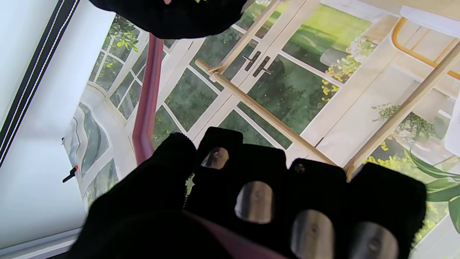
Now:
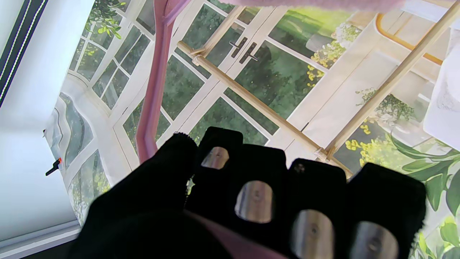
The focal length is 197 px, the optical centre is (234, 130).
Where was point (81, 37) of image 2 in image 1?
[101, 50]
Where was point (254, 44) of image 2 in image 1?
[268, 57]
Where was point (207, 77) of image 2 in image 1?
[220, 89]
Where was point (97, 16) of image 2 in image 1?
[116, 30]
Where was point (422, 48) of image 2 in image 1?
[445, 66]
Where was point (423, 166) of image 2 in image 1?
[445, 185]
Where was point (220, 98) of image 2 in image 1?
[233, 110]
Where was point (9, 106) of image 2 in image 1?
[33, 114]
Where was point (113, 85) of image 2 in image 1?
[129, 96]
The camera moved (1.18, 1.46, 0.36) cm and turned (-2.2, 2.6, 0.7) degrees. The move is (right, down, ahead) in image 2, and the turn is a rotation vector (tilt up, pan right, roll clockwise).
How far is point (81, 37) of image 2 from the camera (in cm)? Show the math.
Match in image 1: (101, 50)
Lens distortion: small
With the camera's turn undone = (101, 50) rotated by (2.2, -2.6, -0.7) degrees = (84, 40)
Shift in x = 84 - 81 = 3 px, too small to triangulate
Depth ~ 94.4 cm
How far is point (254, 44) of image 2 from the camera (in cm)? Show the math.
Match in image 1: (268, 57)
Lens distortion: small
With the camera's turn undone = (268, 57) rotated by (2.2, -2.6, -0.7) degrees = (258, 48)
Shift in x = 258 - 254 = 4 px, too small to triangulate
Depth ~ 60.9 cm
